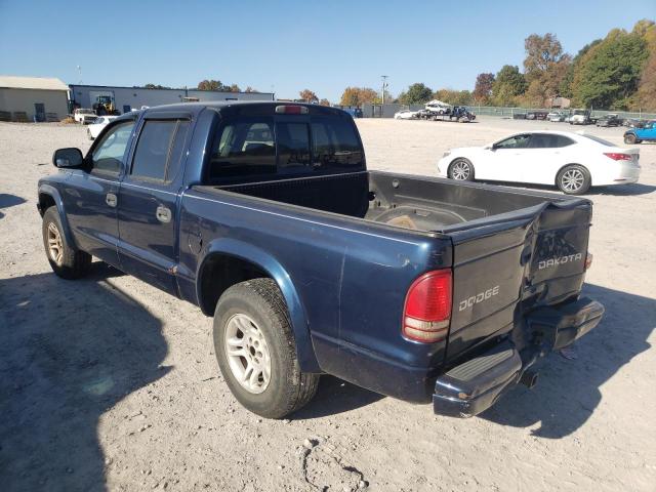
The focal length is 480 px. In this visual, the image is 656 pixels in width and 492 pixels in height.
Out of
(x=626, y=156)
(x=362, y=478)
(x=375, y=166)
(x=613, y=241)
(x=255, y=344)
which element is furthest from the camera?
(x=375, y=166)

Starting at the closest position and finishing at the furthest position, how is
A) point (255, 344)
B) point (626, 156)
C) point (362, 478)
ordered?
point (362, 478) → point (255, 344) → point (626, 156)

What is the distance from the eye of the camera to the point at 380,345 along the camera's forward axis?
7.54 ft

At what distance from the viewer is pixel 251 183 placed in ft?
11.8

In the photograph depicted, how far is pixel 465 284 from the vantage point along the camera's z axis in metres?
2.26

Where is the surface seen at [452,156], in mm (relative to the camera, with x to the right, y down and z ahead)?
(3437, -2475, 13172)

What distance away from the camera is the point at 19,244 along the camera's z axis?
665 cm

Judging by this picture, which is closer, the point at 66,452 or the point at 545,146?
the point at 66,452

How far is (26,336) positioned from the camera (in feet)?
13.2

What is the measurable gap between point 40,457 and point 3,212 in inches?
294

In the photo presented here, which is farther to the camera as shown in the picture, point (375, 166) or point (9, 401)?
point (375, 166)

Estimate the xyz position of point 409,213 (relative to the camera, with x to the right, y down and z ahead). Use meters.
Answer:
(0.73, -0.29, 4.30)

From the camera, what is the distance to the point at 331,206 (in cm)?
425

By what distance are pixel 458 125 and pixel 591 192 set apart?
38.5m

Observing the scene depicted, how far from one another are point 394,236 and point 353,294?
36 centimetres

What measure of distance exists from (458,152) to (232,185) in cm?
1063

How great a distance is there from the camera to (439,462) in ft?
8.80

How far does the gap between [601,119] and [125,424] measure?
59949 millimetres

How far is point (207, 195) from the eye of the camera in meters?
3.20

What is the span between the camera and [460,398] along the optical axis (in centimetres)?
218

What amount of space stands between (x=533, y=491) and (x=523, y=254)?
123cm

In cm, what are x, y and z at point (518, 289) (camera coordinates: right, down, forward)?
(105, 24, 263)

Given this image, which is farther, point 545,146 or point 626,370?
point 545,146
